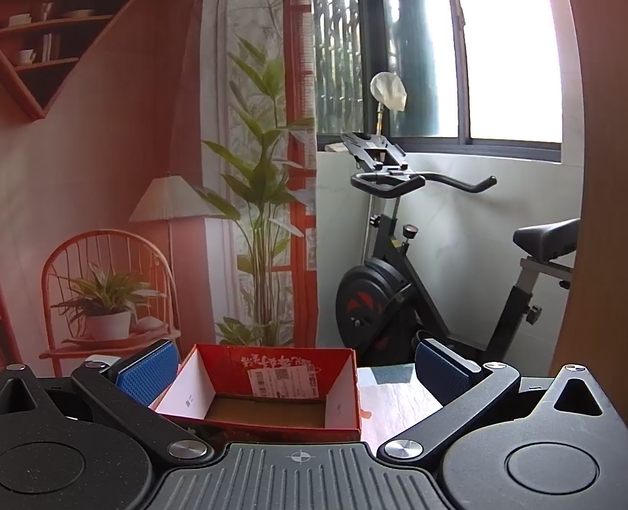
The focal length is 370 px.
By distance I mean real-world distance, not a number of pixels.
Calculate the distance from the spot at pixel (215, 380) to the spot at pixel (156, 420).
Approximately 69.4 cm
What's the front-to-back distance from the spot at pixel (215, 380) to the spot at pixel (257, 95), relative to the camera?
Approximately 35.9 cm
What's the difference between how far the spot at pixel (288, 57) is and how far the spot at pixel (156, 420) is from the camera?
Approximately 101.3 cm
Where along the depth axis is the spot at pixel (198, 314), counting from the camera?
Approximately 112.0 cm
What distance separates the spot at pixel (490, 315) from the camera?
Approximately 128.8 cm
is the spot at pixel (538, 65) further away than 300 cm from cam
No
